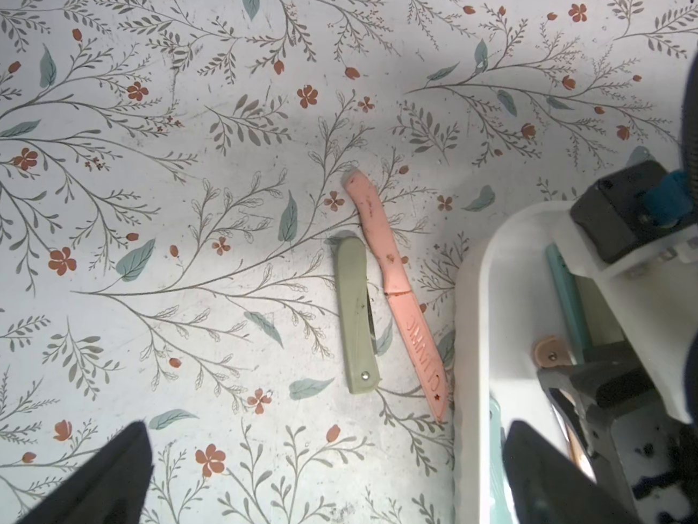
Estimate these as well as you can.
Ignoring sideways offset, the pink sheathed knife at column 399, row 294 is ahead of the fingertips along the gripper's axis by 14.9 centimetres.
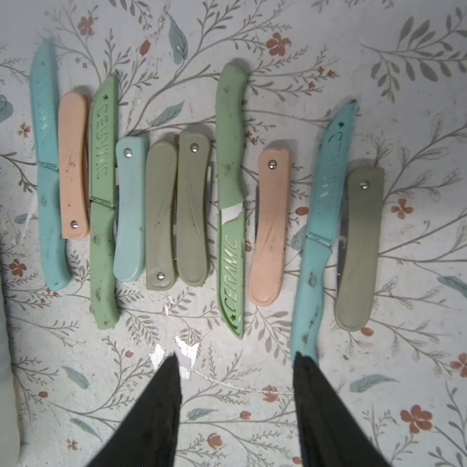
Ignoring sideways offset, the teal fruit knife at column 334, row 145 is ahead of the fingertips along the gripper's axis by 11.7 centimetres.
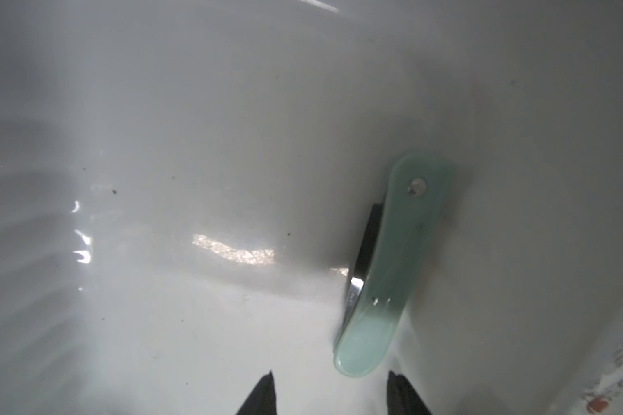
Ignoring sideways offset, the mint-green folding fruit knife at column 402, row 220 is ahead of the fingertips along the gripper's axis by 2.5 centimetres.
